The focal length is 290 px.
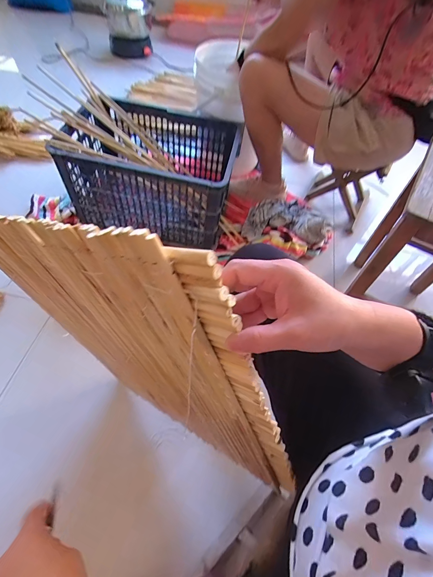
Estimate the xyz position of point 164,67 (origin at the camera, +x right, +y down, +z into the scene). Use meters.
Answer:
(-0.282, -1.190, 1.582)

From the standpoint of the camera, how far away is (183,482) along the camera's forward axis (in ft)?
2.118

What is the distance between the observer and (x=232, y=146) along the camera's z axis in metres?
0.981

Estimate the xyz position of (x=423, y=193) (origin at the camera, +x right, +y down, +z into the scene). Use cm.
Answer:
(38.6, -17.6, 54.7)

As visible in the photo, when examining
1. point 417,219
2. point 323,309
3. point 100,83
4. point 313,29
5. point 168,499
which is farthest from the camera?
point 100,83

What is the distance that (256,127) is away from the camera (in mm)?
926

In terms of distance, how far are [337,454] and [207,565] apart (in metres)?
0.402

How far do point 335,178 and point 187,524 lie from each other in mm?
1124

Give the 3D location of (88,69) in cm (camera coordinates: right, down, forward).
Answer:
(-67.7, -116.1, 155.4)

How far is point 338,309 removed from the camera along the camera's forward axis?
0.754 feet

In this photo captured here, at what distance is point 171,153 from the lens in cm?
106.2

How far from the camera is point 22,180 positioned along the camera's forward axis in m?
1.203

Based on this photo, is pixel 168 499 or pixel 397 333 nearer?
pixel 397 333

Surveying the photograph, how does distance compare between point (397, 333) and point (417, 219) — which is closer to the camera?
point (397, 333)

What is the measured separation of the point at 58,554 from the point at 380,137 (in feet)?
3.307

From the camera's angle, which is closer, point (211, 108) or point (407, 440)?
point (407, 440)

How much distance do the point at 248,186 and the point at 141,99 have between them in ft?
2.332

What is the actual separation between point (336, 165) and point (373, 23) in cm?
33.9

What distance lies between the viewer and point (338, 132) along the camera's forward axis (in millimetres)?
800

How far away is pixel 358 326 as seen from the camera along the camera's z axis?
0.759 ft

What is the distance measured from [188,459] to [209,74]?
3.614ft

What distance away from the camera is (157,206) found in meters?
0.872

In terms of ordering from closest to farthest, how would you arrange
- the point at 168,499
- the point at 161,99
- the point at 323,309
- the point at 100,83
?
the point at 323,309 → the point at 168,499 → the point at 161,99 → the point at 100,83
